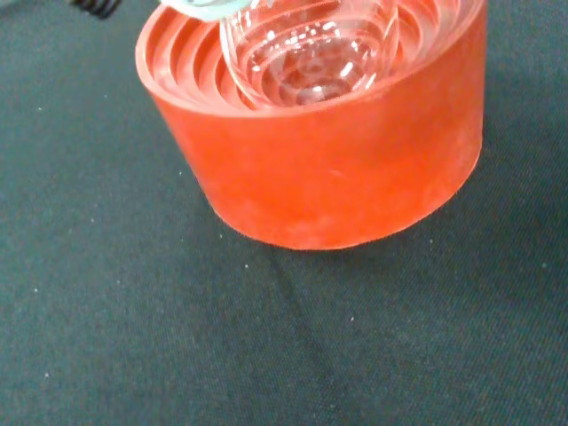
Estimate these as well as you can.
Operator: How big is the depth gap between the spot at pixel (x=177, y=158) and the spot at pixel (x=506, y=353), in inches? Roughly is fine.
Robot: 3 in
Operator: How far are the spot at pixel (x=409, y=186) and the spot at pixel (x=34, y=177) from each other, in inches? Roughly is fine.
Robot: 6 in
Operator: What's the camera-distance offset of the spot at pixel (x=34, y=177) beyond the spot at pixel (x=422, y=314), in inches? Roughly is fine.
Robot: 3 in
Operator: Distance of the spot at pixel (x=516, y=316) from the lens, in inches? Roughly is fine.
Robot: 5 in
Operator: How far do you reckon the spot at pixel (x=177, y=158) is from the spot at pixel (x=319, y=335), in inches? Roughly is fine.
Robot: 4 in
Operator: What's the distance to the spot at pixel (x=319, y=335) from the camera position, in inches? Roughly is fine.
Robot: 5 in
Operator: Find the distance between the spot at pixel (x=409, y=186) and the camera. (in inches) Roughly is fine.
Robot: 5 in
